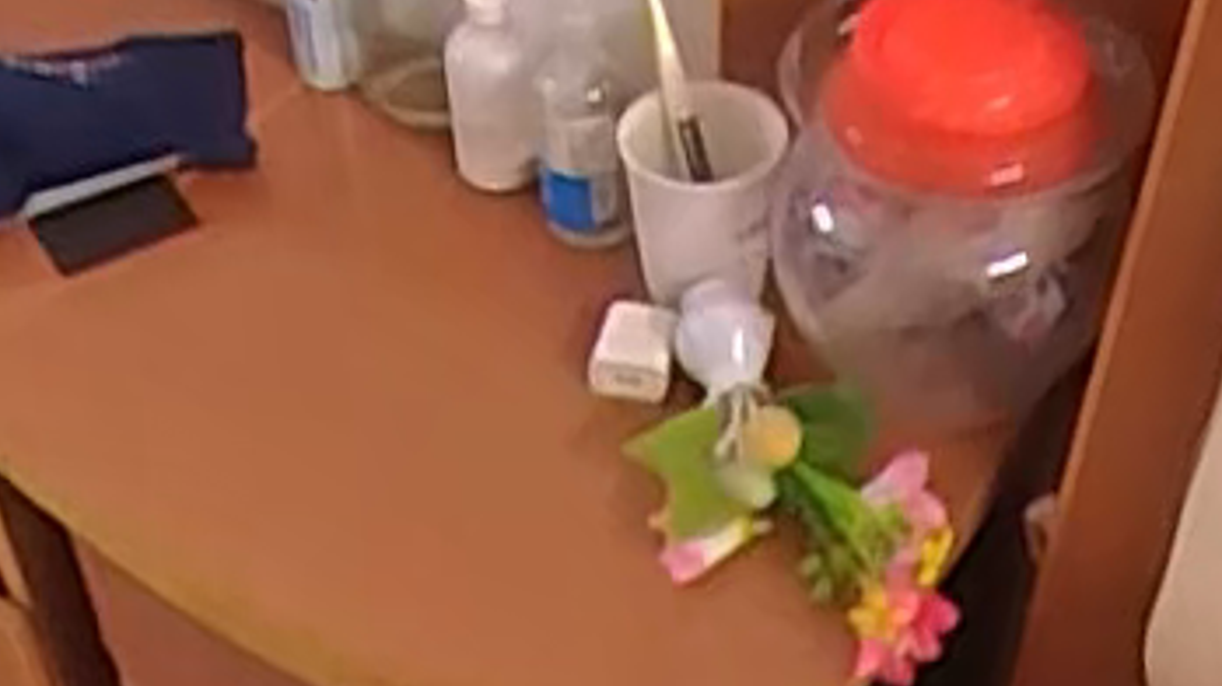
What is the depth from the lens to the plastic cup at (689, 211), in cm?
93.1
